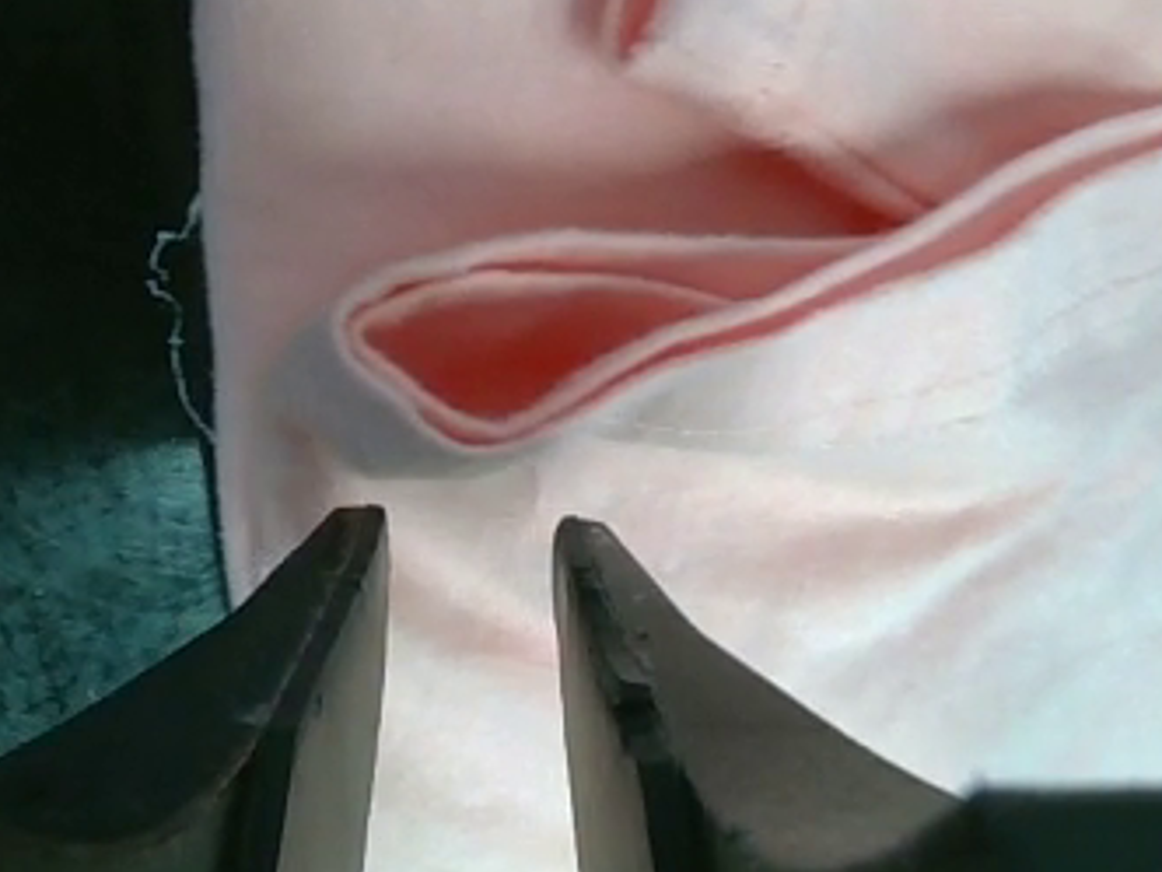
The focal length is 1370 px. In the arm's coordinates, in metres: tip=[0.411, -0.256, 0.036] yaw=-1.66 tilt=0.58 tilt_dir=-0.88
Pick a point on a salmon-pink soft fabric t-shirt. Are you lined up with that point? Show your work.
Salmon-pink soft fabric t-shirt: pixel (904, 36)
Going straight down, the gripper lands at: (445, 516)
Offset right in the image ≈ 0.051 m
Offset up in the image ≈ 0.052 m
Image right, in the arm's axes = (cos(yaw), sin(yaw)) = (cos(-1.66), sin(-1.66)) = (-0.089, -0.996)
Image up, in the arm's axes = (-sin(yaw), cos(yaw)) = (0.996, -0.089)
Move = offset right × image right + offset up × image up = 0.051 × (-0.089, -0.996) + 0.052 × (0.996, -0.089) = (0.047, -0.055) m
Target = tip + move = (0.411, -0.256) + (0.047, -0.055) = (0.458, -0.311) m
Length of the move = √(0.047² + (-0.055)²) = 0.072 m
Lined up (within 0.02 m)? 0.072 ≥ 0.02, so no
